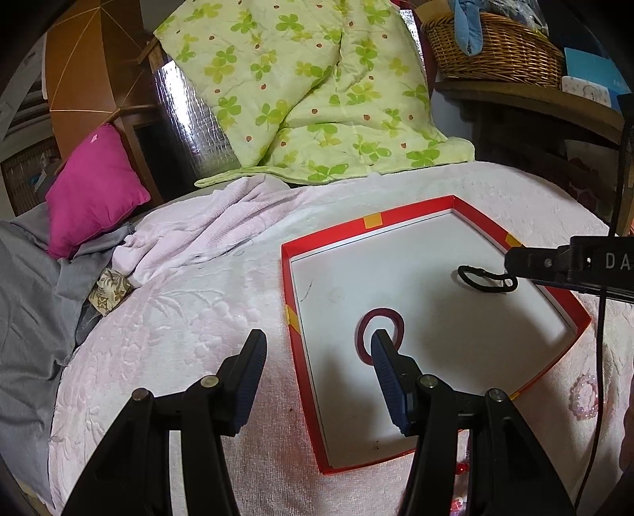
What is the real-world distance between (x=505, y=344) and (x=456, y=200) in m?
0.23

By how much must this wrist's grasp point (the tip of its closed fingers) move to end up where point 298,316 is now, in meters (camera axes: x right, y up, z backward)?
(-0.018, -0.010, -0.112)

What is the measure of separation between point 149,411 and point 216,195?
0.49 metres

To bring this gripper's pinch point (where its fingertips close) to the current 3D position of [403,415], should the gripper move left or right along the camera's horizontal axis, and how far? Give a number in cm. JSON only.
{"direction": "right", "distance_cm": 2.9}

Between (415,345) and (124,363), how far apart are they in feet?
1.21

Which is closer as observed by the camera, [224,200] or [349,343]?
[349,343]

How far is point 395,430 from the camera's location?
139 mm

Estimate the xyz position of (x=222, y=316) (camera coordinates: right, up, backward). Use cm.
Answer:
(-11.2, -5.3, -27.3)

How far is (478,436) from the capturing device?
0.05 metres

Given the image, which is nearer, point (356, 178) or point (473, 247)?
point (473, 247)

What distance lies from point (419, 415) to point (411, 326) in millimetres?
146

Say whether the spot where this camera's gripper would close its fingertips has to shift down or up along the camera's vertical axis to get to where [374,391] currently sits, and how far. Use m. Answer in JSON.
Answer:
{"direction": "down", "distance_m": 0.056}

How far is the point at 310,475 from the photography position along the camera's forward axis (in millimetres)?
129

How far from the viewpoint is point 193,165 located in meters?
0.81

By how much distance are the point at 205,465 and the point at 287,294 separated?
0.673 ft

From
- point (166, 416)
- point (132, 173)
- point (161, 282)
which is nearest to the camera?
point (166, 416)

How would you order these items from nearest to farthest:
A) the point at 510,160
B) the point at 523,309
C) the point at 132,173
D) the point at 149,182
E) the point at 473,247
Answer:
the point at 523,309, the point at 473,247, the point at 132,173, the point at 149,182, the point at 510,160

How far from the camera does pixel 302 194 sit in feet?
1.70

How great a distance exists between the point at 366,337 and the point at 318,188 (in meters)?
0.41

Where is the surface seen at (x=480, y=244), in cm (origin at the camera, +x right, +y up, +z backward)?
(20.6, 3.5, -25.5)

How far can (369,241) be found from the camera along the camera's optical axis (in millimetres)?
309

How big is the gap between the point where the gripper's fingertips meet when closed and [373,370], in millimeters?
81

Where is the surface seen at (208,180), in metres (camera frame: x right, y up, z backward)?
(-0.305, 0.261, -0.605)

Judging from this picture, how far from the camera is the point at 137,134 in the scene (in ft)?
1.86

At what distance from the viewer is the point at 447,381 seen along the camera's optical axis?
0.15 meters

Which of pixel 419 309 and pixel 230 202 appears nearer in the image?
pixel 419 309

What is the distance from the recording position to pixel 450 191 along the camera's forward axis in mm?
394
